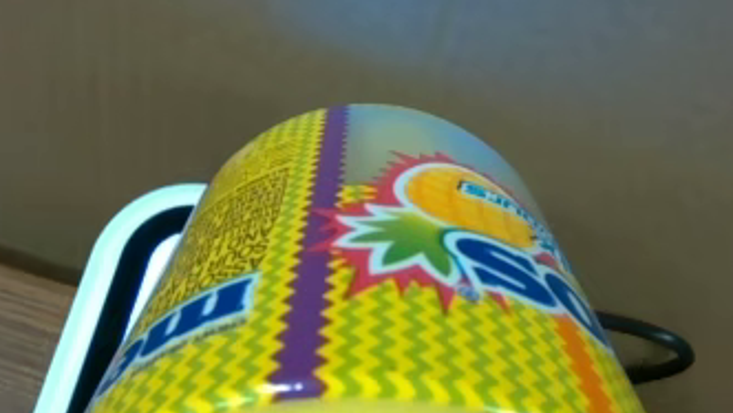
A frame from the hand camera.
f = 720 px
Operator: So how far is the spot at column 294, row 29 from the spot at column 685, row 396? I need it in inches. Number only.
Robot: 7.1
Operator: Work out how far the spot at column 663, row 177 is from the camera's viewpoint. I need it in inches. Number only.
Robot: 7.1
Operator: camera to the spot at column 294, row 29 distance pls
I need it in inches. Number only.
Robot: 6.8
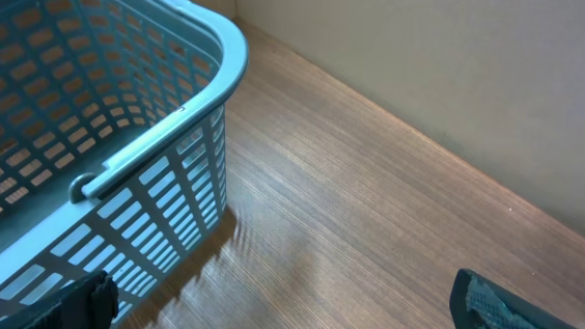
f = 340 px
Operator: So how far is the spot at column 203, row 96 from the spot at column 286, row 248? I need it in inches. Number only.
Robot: 11.4
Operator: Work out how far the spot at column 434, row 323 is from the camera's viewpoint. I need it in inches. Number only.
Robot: 16.4
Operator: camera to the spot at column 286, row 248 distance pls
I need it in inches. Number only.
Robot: 18.3
